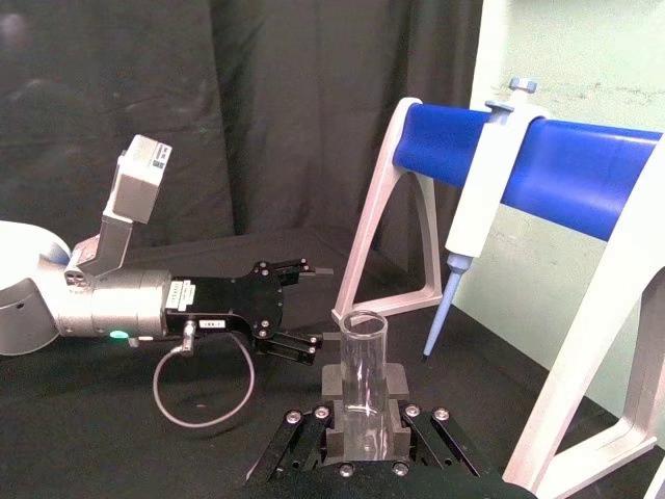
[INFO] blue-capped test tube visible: No
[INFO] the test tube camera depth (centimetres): 14.5
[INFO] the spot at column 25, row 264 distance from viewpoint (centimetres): 30.2
